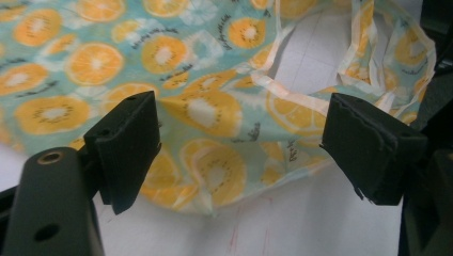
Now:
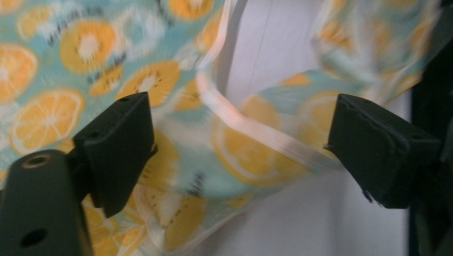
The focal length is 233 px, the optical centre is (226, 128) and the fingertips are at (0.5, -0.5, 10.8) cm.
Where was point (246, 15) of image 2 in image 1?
[287, 52]
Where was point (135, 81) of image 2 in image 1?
[198, 81]
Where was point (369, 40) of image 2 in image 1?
[383, 82]
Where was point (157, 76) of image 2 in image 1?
[217, 77]
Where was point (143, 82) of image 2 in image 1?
[206, 80]
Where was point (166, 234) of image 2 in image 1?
[211, 197]
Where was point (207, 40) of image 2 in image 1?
[258, 62]
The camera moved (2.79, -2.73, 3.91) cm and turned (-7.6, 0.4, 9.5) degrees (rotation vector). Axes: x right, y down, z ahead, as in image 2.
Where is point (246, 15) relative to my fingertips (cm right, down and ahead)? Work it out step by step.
In image 1: (287, 52)
Lens distortion: small
With the camera's turn undone = (287, 52) rotated by (7.6, -0.4, -9.5) degrees = (272, 7)
Disparity in x = 272 - 246 = 26 px
Pixels from centre = 272 - 226 = 46 px
Depth = (focal length × move right - pixels from centre × move ahead) / disparity = (233 × 2.79 - 46 × 3.91) / 26 = (650.07 - 179.86) / 26 = 470.21 / 26 = 18.1 cm
Right of the camera = (x - centre x) × depth / focal length = (246 - 226) × 18.1 / 233 = 1.6 cm
Down from the camera = (y - centre y) × depth / focal length = (15 - 128) × 18.1 / 233 = -8.8 cm
Offset = (right, down, depth) - fingertips = (1.6, -8.8, 18.1) - (0.5, -0.5, 10.8) = (1.1, -8.3, 7.3) cm
Between the fingers? no
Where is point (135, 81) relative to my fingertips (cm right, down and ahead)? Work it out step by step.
In image 1: (198, 81)
Lens distortion: small
With the camera's turn undone = (198, 81) rotated by (7.6, -0.4, -9.5) degrees = (185, 54)
Disparity in x = 185 - 135 = 50 px
Pixels from centre = 185 - 226 = -41 px
Depth = (focal length × move right - pixels from centre × move ahead) / disparity = (233 × 2.79 - (-41) × 3.91) / 50 = (650.07 - (-160.31)) / 50 = 810.38 / 50 = 16.2 cm
Right of the camera = (x - centre x) × depth / focal length = (135 - 226) × 16.2 / 233 = -6.3 cm
Down from the camera = (y - centre y) × depth / focal length = (81 - 128) × 16.2 / 233 = -3.3 cm
Offset = (right, down, depth) - fingertips = (-6.3, -3.3, 16.2) - (0.5, -0.5, 10.8) = (-6.8, -2.8, 5.4) cm
Between the fingers? no
